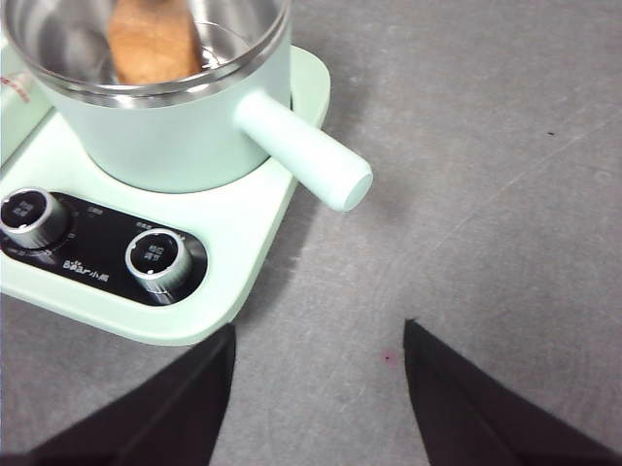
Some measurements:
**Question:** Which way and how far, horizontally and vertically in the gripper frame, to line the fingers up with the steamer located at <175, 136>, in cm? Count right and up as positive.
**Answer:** (-8.2, 3.3)

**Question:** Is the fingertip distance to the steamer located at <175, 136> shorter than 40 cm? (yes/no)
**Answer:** yes

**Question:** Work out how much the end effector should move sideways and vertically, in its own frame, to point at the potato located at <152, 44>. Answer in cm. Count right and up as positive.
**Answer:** (-9.3, 8.1)

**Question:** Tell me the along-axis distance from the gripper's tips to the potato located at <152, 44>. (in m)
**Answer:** 0.162

